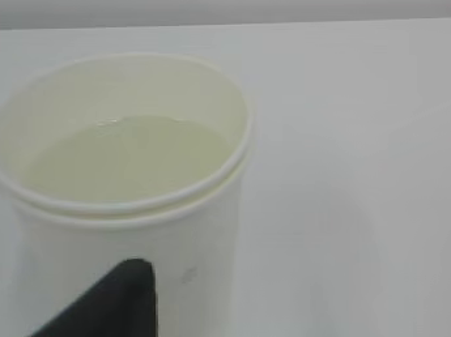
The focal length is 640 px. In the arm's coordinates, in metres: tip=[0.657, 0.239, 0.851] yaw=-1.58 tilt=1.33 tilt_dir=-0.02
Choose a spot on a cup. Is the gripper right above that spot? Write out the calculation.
Cup: pixel (123, 224)
Where the gripper would land: below the image
Offset right in the image ≈ -0.045 m
Offset up in the image ≈ 0.036 m
Image right, in the arm's axes = (cos(yaw), sin(yaw)) = (cos(-1.58), sin(-1.58)) = (-0.009, -1.000)
Image up, in the arm's axes = (-sin(yaw), cos(yaw)) = (1.000, -0.009)
Move = offset right · image right + offset up · image up = -0.045 · (-0.009, -1.000) + 0.036 · (1.000, -0.009) = (0.036, 0.045) m
Goal = tip + move = (0.657, 0.239) + (0.036, 0.045) = (0.693, 0.284) m
Distance to move = √(0.036² + 0.045²) = 0.058 m
Lined up (within 0.02 m)? 0.058 ≥ 0.02, so no
